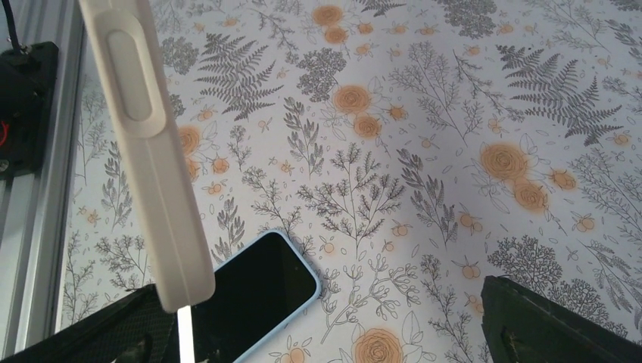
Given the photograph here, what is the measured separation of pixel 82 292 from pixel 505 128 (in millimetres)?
445

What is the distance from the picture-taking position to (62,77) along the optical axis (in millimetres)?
411

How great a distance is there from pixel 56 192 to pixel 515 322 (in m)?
0.42

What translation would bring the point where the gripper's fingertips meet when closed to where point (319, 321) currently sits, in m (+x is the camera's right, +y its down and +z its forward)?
(-0.004, 0.082, 0.177)

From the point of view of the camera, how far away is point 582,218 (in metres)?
0.29

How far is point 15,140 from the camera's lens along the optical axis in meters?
0.36

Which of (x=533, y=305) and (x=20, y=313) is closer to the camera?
(x=533, y=305)

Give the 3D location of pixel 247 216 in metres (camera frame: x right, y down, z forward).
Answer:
(-0.073, 0.031, 0.317)

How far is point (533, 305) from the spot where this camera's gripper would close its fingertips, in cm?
5.1

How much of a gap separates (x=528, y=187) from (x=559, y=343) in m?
0.29

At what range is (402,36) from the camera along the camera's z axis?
40.6 centimetres

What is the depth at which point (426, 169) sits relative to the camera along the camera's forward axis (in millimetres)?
326

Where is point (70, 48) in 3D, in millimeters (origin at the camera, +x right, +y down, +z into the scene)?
(-343, -184, 437)

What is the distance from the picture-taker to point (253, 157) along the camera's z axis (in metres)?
0.34

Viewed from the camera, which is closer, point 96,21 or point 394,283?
point 96,21

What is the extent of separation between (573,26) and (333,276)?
1.379ft

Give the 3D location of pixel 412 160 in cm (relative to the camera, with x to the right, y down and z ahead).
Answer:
(9.2, -2.4, 33.1)

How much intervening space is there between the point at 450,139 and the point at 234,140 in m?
0.23

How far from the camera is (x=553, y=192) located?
30.7cm

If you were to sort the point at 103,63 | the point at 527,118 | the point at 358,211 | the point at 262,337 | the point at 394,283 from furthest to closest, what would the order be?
the point at 527,118 > the point at 358,211 > the point at 394,283 > the point at 262,337 > the point at 103,63

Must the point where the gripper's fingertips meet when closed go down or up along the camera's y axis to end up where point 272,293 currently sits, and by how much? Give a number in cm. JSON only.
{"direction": "down", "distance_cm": 5.8}

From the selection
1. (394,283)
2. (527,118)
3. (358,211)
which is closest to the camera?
(394,283)

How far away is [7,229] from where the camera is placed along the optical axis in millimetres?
325

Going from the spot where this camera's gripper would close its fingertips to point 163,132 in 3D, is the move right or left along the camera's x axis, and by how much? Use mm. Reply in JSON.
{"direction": "left", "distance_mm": 36}

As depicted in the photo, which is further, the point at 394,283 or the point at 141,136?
the point at 394,283

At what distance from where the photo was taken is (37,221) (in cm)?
32.7

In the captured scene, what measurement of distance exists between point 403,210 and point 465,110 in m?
0.14
